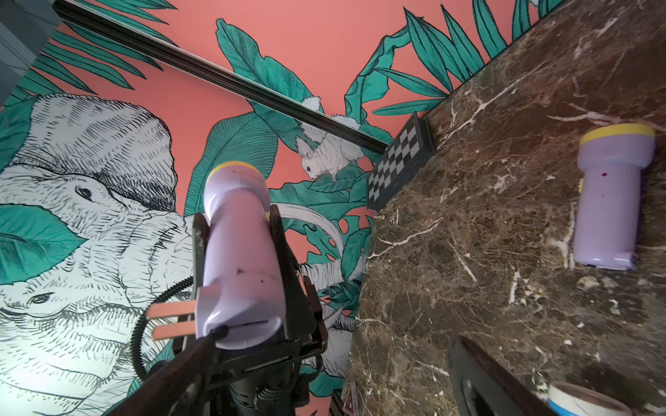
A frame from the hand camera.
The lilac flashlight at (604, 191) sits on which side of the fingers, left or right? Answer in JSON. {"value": "right"}
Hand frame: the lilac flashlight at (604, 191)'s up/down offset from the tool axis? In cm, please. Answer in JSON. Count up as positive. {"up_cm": 1.1}
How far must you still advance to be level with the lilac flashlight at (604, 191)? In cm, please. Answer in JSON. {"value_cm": 13.8}
